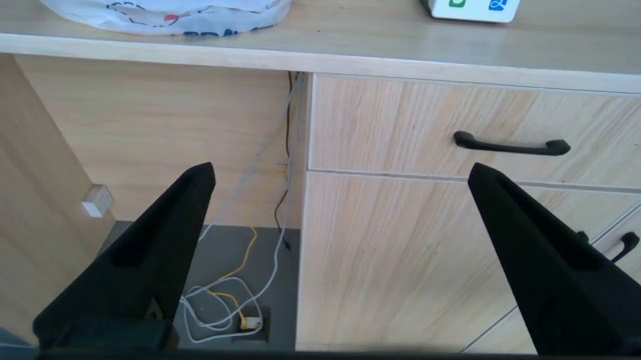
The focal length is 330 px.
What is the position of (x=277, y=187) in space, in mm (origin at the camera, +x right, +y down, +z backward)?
(-127, -3, -1039)

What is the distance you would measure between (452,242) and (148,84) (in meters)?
0.744

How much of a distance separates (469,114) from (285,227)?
0.929 metres

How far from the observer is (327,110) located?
339mm

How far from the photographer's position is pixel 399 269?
558 mm

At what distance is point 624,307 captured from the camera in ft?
0.226

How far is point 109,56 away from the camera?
316 mm

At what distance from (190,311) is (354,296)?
629 mm

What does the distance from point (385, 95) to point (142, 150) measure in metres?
0.841

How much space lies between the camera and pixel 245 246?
3.783 feet

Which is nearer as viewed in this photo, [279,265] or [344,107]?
[344,107]

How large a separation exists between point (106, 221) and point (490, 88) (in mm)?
1234

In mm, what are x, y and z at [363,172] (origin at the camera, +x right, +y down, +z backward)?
(54, -19, -401)

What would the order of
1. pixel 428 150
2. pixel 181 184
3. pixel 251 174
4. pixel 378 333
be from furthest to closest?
pixel 251 174, pixel 378 333, pixel 428 150, pixel 181 184

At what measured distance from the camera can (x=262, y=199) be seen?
3.564 feet

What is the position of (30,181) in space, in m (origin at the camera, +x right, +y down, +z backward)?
(-0.723, -0.019, -0.823)

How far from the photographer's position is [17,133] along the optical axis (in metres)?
0.773

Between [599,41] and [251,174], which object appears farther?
[251,174]

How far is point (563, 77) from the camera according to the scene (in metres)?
0.308

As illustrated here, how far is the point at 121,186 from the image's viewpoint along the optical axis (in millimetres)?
1069

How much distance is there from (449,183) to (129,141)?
0.867 m

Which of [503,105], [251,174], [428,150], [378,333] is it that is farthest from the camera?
[251,174]
